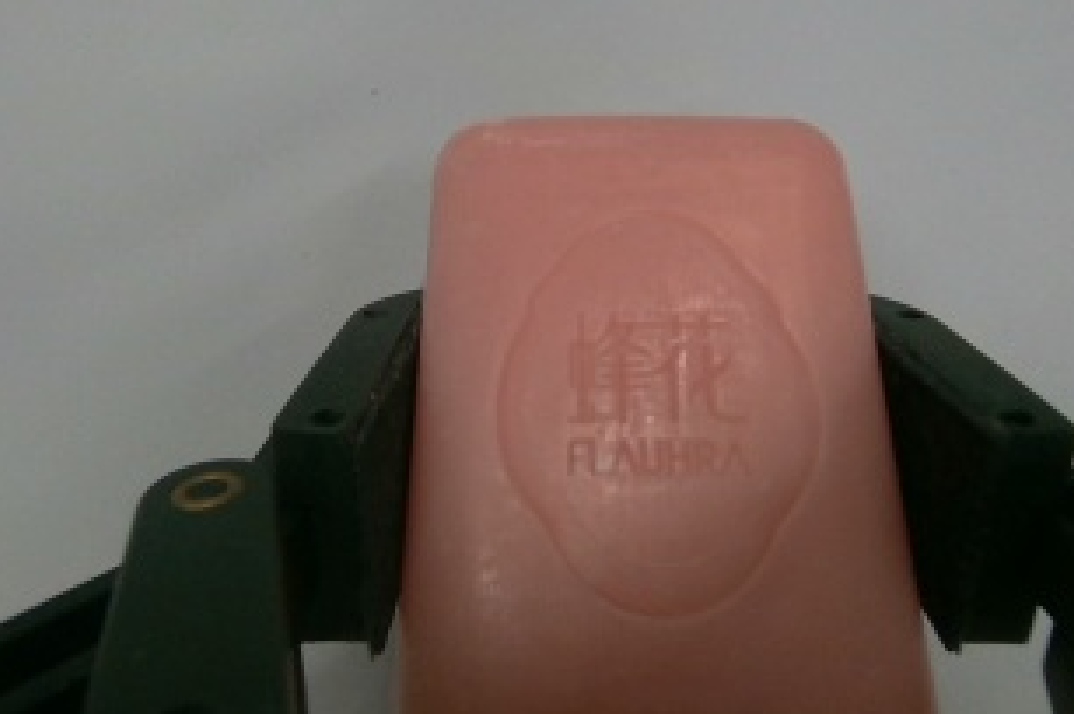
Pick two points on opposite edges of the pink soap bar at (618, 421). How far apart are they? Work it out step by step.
Physical size ≈ 4.6 cm
Edge pixels: (418, 421), (883, 421)
Apparent size = 883 − 418 = 465 px
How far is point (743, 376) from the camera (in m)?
0.072
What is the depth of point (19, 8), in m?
0.142
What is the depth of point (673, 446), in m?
0.070
